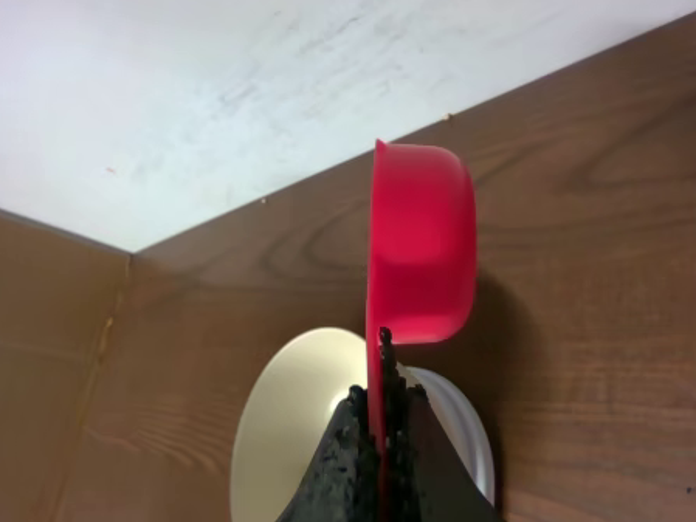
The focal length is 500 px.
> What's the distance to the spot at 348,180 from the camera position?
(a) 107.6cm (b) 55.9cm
(b)
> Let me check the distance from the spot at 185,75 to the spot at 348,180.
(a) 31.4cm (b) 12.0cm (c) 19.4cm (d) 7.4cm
(c)
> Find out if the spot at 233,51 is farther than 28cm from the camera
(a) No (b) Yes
(b)
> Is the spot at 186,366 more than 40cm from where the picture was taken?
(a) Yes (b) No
(a)
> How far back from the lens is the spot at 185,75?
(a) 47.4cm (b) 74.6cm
(a)
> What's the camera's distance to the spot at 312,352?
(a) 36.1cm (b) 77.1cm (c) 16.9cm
(a)
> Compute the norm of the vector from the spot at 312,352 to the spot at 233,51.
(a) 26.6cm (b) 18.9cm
(a)
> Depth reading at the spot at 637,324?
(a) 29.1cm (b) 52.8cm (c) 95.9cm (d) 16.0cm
(a)
